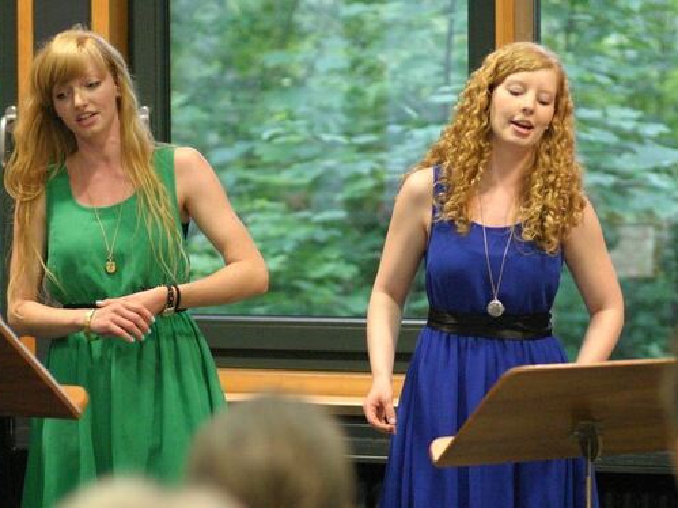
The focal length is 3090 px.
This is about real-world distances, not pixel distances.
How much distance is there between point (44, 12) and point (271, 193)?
842 mm

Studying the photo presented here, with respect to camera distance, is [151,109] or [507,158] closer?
[507,158]

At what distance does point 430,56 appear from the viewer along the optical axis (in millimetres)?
8540

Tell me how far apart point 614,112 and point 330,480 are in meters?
5.64

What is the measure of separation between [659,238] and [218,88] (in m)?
1.49

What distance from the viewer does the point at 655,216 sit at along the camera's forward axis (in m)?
8.12

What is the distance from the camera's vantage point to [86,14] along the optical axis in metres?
8.58

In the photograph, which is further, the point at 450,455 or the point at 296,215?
the point at 296,215

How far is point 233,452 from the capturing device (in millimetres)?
2591

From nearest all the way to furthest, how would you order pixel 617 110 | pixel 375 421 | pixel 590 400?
pixel 590 400, pixel 375 421, pixel 617 110

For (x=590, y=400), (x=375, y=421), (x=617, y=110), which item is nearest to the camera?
(x=590, y=400)

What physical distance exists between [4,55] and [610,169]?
1.89 metres

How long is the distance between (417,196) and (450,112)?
7.70ft

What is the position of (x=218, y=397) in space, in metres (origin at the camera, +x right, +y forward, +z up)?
(-0.25, 6.41, -0.30)

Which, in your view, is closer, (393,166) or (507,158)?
(507,158)

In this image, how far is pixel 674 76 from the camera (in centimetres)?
802

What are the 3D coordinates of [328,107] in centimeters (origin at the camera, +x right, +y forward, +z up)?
(-3, 877, 41)

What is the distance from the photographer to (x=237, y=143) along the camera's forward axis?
8.91m

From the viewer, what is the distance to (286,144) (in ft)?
29.0

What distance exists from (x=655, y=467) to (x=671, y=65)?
1.08 metres

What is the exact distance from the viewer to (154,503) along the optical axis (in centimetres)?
216

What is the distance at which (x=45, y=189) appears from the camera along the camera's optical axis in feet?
20.9

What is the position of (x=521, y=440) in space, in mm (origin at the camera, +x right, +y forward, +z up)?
(304, 5169, -312)
